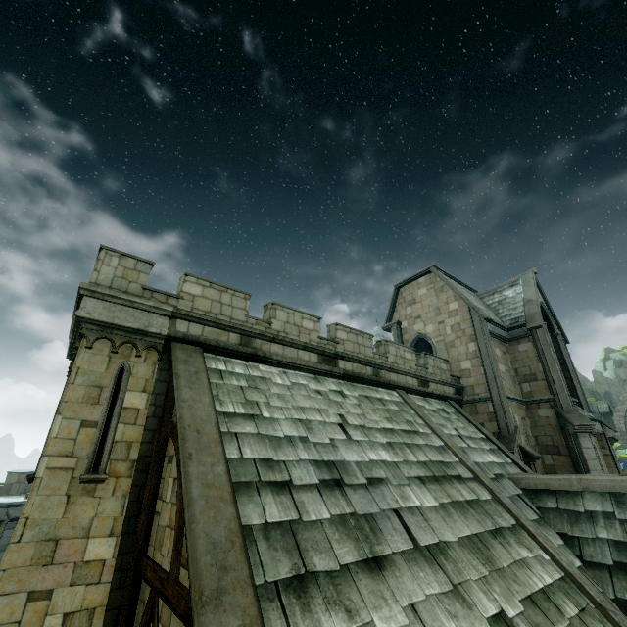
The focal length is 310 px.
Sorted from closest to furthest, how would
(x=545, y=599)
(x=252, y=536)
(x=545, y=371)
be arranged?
(x=252, y=536) < (x=545, y=599) < (x=545, y=371)

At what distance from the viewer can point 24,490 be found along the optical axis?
67.2 feet

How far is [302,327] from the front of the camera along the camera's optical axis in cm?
1147

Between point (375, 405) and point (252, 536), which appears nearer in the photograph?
point (252, 536)

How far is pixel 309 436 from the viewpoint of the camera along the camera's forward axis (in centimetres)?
798

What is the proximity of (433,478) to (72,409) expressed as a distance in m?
9.41

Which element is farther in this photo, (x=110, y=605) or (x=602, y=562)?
(x=602, y=562)

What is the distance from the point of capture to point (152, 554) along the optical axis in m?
6.09

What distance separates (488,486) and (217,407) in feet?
29.1

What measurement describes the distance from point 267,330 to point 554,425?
15470mm

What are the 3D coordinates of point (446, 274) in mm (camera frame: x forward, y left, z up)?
(21031, -8905, 2596)

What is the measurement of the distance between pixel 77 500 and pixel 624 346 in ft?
294

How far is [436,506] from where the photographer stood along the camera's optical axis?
795cm

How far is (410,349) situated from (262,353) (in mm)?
8347

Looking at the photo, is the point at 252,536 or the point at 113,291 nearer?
the point at 252,536

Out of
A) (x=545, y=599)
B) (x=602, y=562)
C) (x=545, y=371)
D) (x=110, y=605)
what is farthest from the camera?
(x=545, y=371)

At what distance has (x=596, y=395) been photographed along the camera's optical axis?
5981 centimetres

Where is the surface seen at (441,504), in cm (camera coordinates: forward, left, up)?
(816, -333, -496)

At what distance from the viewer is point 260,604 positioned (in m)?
4.11

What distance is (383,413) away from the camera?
11.2 metres

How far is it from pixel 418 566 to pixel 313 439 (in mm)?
3263

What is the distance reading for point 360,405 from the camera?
10945 millimetres

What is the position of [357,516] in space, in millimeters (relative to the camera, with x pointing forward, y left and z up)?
(6402, -890, -4152)
